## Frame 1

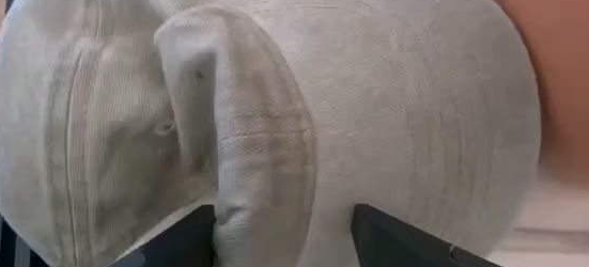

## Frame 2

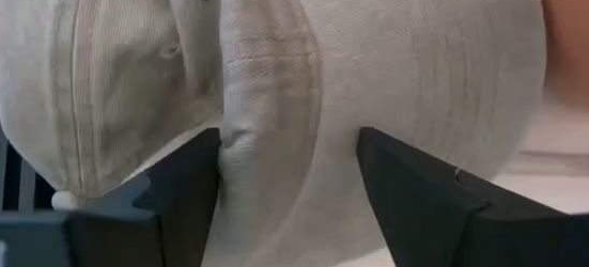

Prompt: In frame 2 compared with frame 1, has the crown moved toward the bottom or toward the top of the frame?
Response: Toward the top.

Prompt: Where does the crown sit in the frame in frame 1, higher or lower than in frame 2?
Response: Lower.

